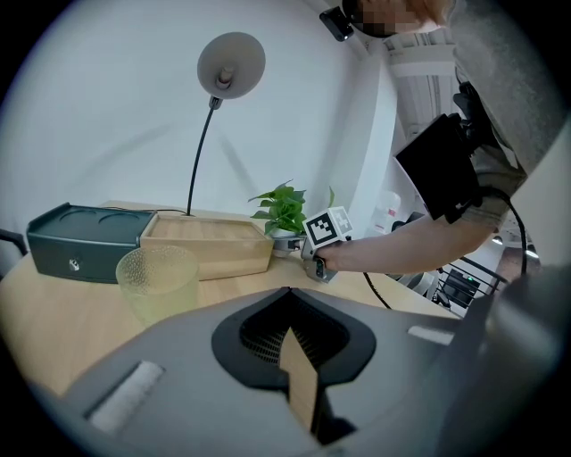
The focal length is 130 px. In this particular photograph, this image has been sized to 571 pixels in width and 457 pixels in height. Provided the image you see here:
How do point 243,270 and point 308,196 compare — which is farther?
point 308,196

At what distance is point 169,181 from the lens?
17.67 inches

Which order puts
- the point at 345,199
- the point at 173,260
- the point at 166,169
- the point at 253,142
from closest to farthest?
the point at 173,260, the point at 166,169, the point at 253,142, the point at 345,199

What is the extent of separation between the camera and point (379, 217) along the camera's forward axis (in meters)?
1.329

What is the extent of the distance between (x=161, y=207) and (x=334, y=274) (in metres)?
0.677

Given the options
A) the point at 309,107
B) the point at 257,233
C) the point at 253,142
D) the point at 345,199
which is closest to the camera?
the point at 257,233

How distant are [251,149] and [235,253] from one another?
58.6cm

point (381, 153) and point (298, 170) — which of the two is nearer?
point (298, 170)

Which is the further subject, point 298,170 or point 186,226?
point 298,170

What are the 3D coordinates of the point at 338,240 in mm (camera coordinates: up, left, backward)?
(-31, -108, -272)

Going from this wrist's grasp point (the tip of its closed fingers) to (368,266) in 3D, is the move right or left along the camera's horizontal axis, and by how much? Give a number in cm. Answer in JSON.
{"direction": "right", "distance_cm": 14.5}

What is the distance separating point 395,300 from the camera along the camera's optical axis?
283mm

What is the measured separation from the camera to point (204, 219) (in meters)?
0.267

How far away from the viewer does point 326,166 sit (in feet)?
3.077

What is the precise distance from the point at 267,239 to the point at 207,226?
12.6cm

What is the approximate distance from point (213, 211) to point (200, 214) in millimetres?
93

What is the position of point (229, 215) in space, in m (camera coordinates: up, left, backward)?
(0.051, 0.278, -0.621)

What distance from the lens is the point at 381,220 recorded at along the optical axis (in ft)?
4.303

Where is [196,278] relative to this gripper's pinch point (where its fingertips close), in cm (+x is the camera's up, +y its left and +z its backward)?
(0.2, 9.7, -0.4)

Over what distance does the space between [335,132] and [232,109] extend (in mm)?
747

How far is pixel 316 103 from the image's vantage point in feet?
2.270

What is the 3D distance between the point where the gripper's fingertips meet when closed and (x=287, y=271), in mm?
211

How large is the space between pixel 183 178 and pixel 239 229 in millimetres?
452

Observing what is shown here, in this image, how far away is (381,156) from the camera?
95.4cm

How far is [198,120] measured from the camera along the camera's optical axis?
422mm

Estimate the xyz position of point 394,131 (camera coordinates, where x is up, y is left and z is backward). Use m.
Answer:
(1.440, -1.637, -1.468)

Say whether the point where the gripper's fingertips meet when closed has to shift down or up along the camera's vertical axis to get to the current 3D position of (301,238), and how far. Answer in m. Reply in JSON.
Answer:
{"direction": "up", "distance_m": 0.024}
